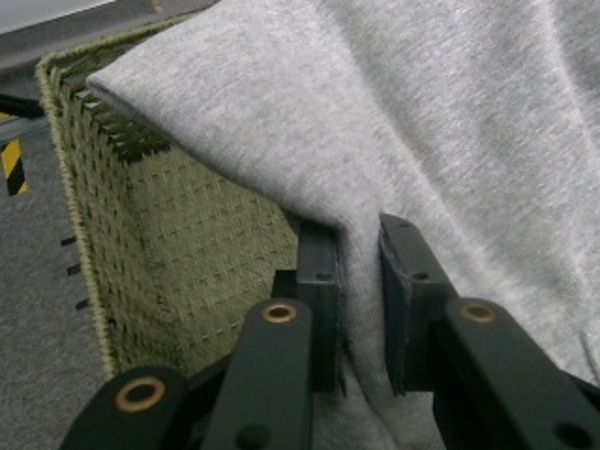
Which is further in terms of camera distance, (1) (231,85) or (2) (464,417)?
(1) (231,85)

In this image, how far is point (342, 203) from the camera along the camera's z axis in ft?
0.27

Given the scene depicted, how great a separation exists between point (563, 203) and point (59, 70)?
1.030 feet

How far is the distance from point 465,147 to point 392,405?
0.07 m

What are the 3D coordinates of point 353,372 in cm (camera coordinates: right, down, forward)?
(1.1, 3.0, 8.2)

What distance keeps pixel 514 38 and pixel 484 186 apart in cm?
4.4

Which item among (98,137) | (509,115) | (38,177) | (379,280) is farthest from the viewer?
(38,177)

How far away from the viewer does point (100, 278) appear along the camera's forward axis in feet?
0.72

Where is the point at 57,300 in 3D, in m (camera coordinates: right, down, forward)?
(-0.581, 0.182, 0.985)

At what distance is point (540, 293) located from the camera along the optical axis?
10.8cm

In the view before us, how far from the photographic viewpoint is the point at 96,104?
1.055 ft

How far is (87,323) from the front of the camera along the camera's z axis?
959 millimetres

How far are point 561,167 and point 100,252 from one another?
0.744 ft

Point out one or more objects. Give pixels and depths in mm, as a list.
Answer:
- grey garment (495, 141): 112 mm
- basket (188, 254): 334 mm

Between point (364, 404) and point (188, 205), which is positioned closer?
point (364, 404)

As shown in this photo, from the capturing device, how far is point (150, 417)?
0.05m

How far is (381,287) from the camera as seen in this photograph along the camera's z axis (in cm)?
8.3

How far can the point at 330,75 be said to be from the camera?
99 mm
